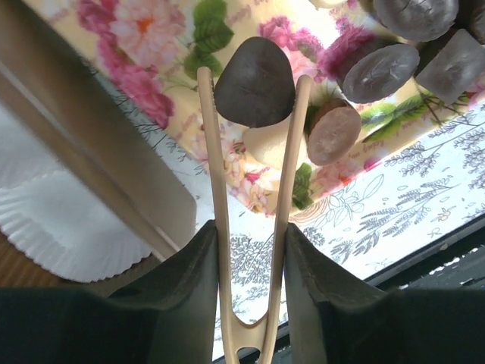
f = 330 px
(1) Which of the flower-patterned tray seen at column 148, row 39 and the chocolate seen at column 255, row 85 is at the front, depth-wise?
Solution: The chocolate.
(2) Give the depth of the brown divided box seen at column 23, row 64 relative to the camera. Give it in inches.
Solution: About 4.5 in.
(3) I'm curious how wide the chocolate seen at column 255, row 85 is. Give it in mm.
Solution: About 28 mm.
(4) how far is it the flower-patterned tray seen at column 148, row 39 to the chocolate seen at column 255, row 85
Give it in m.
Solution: About 0.065 m.
